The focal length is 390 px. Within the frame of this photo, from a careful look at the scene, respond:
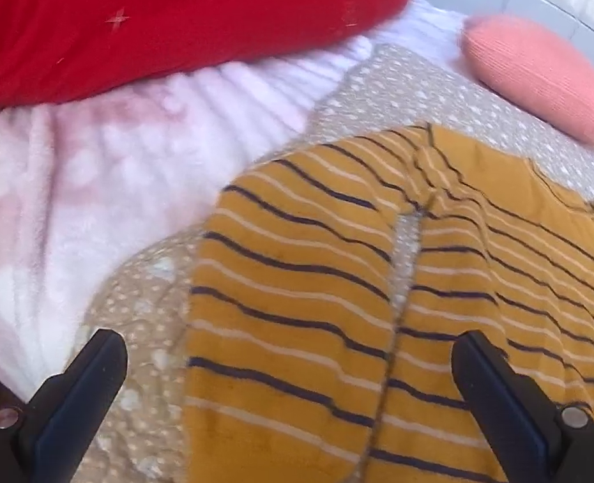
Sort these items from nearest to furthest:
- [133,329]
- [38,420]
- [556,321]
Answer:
1. [38,420]
2. [133,329]
3. [556,321]

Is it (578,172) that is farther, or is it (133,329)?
(578,172)

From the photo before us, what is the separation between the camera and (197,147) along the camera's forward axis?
319 mm

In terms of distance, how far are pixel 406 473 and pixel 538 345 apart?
149 mm

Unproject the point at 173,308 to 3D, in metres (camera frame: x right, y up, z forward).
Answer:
(-0.068, -0.037, 0.207)

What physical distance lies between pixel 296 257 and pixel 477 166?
0.271 meters

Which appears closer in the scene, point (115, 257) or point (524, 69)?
point (115, 257)

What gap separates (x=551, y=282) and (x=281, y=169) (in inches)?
9.99

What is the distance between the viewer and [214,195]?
11.14 inches

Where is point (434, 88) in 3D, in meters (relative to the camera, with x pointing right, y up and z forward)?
(0.200, 0.219, 0.514)

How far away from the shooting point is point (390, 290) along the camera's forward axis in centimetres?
25.9

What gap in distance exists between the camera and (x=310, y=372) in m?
0.187

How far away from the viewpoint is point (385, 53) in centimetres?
54.9

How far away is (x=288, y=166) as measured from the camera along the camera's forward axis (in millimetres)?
286

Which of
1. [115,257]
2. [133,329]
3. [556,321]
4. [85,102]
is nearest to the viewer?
[133,329]

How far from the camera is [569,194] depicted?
1.364 ft

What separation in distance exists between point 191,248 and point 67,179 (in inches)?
4.47

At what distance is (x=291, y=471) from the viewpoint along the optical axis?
0.163 meters

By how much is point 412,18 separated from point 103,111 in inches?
34.72

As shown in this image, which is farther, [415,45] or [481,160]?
[415,45]

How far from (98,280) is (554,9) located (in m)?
2.275

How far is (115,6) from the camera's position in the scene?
0.262 metres

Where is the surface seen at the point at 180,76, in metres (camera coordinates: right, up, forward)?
(-0.125, 0.175, 0.381)
